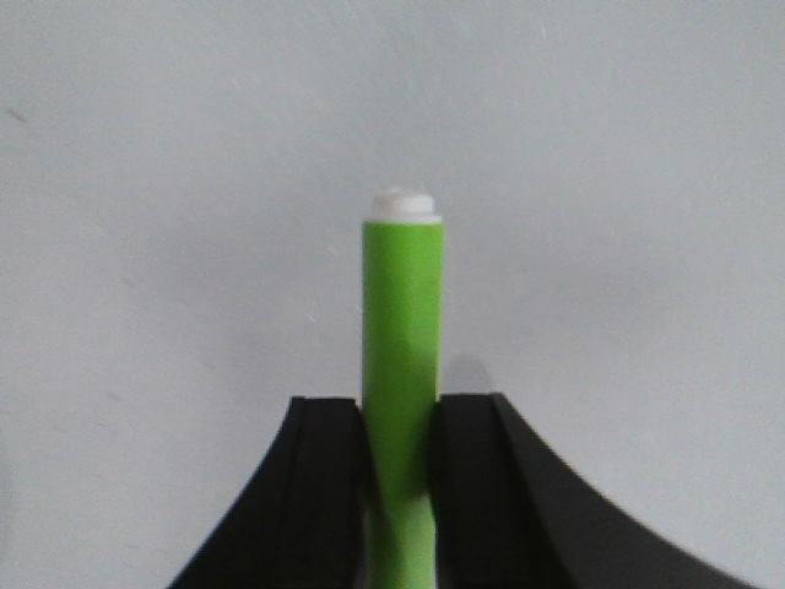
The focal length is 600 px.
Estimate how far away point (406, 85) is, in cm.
18.5
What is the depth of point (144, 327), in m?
0.195
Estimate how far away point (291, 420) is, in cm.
10.2
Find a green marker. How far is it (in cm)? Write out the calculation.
Position in the image: (401, 233)
Endpoints: (363, 388), (436, 388)
Size in the image = 436 - 363 = 73 px
Real size: about 1.3 cm
Distance = focal length * real size / size in the image = 600 * 1.3 / 73 = 10.7 cm
